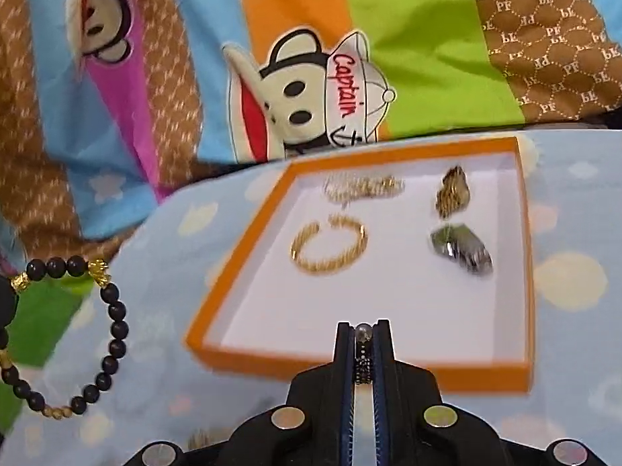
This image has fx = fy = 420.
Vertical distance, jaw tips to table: 94 mm
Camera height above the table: 201 mm
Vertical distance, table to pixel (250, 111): 44 mm
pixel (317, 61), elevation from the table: 74 mm
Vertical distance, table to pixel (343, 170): 15 mm
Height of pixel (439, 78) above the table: 22 mm
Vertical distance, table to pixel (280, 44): 110 mm
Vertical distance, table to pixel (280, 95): 58 mm
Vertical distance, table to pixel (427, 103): 0 mm
